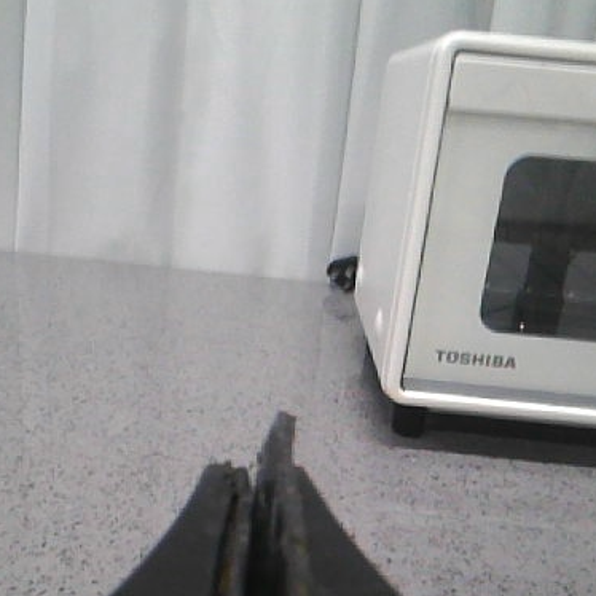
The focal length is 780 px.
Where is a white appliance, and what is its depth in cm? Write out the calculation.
Location: (507, 231)
Edges: (561, 423), (573, 44)
Size in the image = √((573 - 561)² + (423 - 44)²) = 379 px
True size ≈ 17.8 cm
Distance = focal length · true size / size in the image = 780 · 17.8 / 379 = 36.6 cm
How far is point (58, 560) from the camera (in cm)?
29.1
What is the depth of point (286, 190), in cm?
76.6
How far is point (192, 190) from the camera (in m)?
0.77
